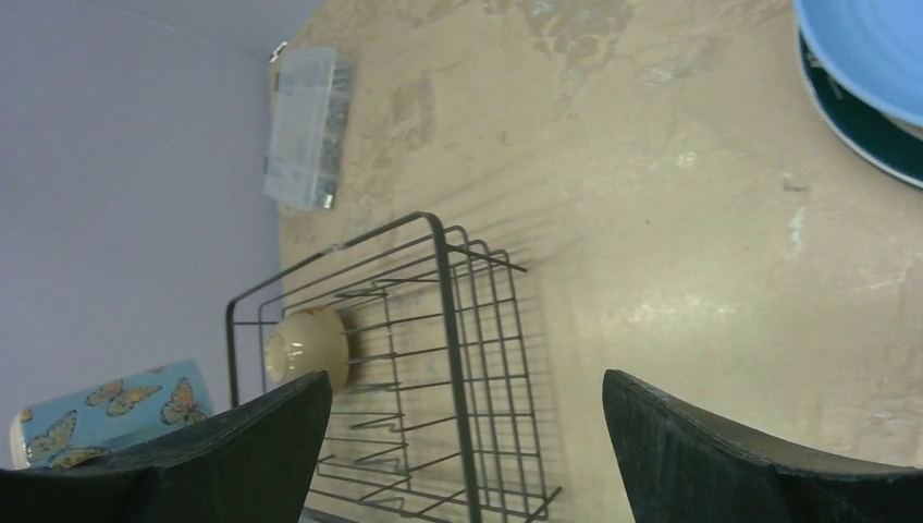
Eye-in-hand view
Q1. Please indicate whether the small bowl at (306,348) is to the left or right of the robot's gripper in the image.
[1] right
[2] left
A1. 2

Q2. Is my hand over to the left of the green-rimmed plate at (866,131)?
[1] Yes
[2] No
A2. 1

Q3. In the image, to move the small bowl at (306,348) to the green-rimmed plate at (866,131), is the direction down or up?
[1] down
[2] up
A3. 2

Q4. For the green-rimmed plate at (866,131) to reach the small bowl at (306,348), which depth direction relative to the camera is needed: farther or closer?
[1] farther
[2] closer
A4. 1

